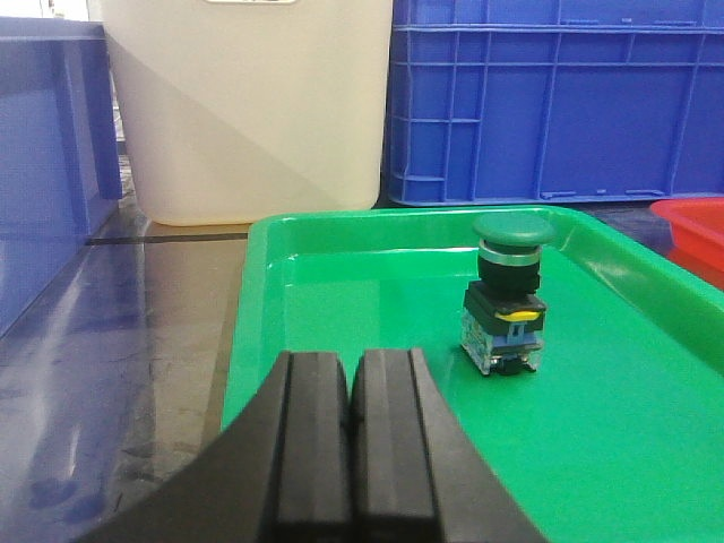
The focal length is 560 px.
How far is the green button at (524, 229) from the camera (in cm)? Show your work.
True size ≈ 3.6 cm
Edge pixels: (473, 225), (554, 232)
Apparent size = sqrt((554 - 473)^2 + (232 - 225)^2) = 81 px
Distance = focal length * true size / apparent size = 560 * 3.6 / 81 = 24.9 cm
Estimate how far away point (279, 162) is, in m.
0.475
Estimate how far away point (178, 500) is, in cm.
6.7
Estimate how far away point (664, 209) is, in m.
0.443
